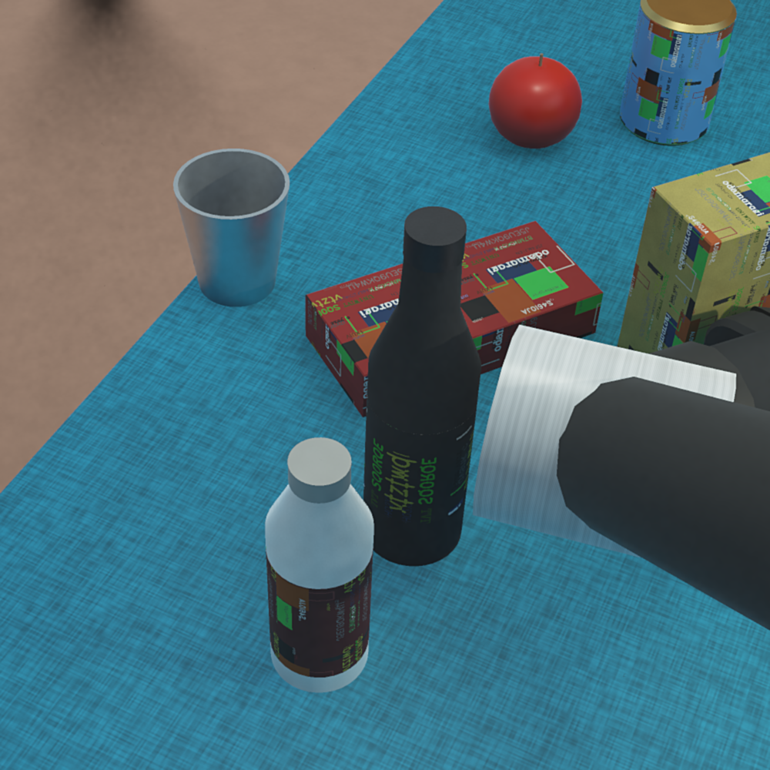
From where the camera stands, is the can at pixel (676, 68) or point (314, 565) closer?
Answer:
point (314, 565)
Which has the larger distance to the camera, point (713, 7) or the bottle at pixel (422, 400)?
Answer:
point (713, 7)
How far from the camera would you say the cup at pixel (239, 242) is in m?
Answer:
0.890 m
From this vantage point, how far off is point (493, 160) in m?
Answer:
1.072 m
the depth at point (504, 371) in m?
Answer:
0.651 m
Camera-to-point (764, 565) range in m?
Answer:
0.451 m
